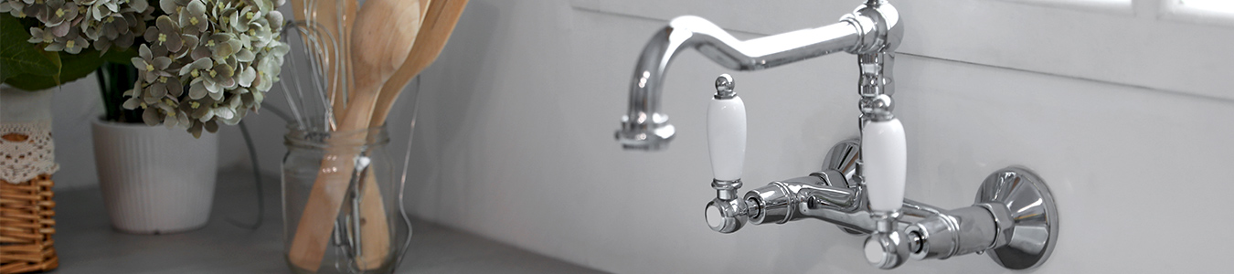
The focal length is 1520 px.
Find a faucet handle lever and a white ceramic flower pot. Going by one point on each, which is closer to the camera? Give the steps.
Faucet handle lever: at (884, 158), depth: about 106.6 cm
White ceramic flower pot: at (154, 176), depth: about 157.7 cm
Comparison: 106.6 < 157.7
Closer to the camera: faucet handle lever
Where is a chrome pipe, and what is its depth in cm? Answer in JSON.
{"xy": [722, 53], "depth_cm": 100.5}
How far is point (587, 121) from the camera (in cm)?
147.8
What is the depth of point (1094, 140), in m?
1.146
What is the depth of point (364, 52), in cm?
135.4
